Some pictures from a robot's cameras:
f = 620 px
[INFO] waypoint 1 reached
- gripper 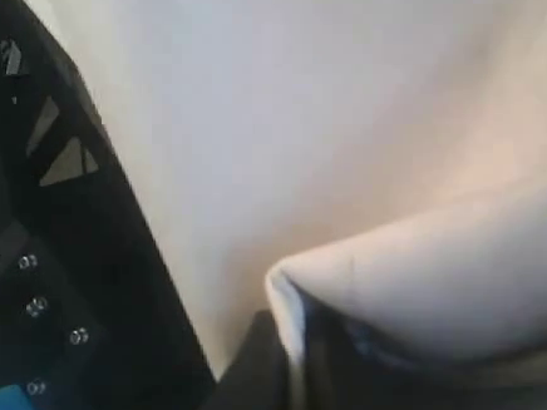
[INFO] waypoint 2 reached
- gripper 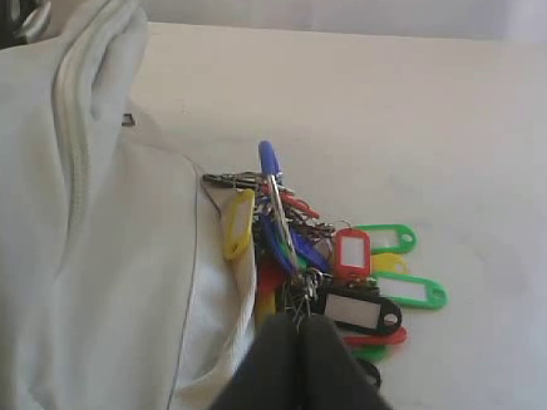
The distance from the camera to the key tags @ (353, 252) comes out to 37.3 centimetres.
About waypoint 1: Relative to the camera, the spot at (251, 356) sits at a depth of 9.9 centimetres.
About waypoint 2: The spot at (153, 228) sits 32.7 centimetres from the camera.
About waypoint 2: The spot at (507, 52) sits 67.2 centimetres from the camera.
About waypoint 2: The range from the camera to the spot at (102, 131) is 20.4 centimetres.
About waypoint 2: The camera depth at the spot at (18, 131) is 18.2 centimetres.
